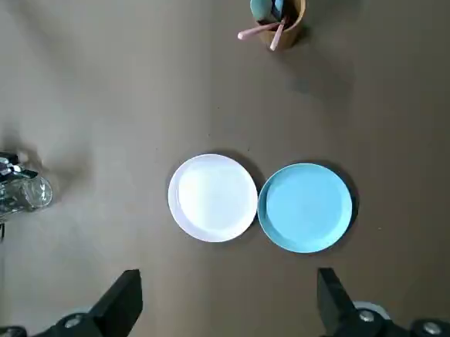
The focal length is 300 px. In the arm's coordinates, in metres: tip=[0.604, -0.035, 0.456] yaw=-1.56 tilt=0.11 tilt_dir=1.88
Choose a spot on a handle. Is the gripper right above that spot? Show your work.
Handle: at (248, 33)
Spot straight below the gripper: (269, 160)
Error right in the image: about -0.019 m
Error up in the image: about 0.189 m
Image right, in the arm's axes = (cos(yaw), sin(yaw)) = (cos(-1.56), sin(-1.56)) = (0.011, -1.000)
Image up, in the arm's axes = (-sin(yaw), cos(yaw)) = (1.000, 0.011)
Move = error right * image right + error up * image up = -0.019 * (0.011, -1.000) + 0.189 * (1.000, 0.011) = (0.189, 0.021) m
Goal = tip + move = (0.604, -0.035) + (0.189, 0.021) = (0.793, -0.014) m
Distance to move = sqrt(0.189^2 + 0.021^2) = 0.190 m
Lined up (within 0.02 m)? 0.190 >= 0.02, so no
